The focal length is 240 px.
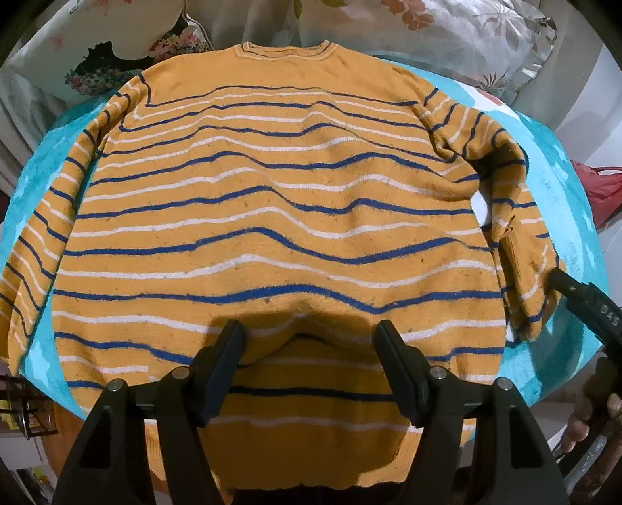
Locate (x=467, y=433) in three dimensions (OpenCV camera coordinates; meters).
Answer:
(0.120, 0.138, 0.118)

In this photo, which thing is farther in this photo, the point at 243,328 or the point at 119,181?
the point at 119,181

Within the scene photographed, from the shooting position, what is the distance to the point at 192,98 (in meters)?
0.23

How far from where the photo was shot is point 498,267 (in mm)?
169

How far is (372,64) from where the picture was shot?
0.26m

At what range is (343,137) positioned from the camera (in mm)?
187

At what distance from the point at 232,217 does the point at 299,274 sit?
0.07 metres

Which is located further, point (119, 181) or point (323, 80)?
point (323, 80)

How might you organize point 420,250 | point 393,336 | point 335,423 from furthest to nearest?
point 420,250 → point 335,423 → point 393,336

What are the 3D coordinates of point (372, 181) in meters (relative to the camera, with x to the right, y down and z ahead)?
(0.045, -0.052, 0.170)

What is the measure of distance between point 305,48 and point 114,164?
0.31 metres

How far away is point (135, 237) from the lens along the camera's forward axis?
16.0 centimetres

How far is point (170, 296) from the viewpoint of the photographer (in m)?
0.14

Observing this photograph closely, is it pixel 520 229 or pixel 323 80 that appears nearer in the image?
pixel 520 229

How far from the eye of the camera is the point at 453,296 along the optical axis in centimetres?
13.7

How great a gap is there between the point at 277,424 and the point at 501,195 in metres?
0.26

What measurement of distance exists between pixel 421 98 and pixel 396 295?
0.883ft

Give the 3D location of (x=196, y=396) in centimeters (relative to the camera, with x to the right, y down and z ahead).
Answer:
(-3.7, 4.7, 6.3)

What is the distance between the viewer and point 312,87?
0.766 feet

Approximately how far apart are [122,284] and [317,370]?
0.16 meters

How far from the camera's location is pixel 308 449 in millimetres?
115

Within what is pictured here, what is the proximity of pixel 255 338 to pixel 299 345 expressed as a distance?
0.094 ft

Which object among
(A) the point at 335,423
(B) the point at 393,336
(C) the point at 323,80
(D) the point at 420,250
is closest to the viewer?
(B) the point at 393,336
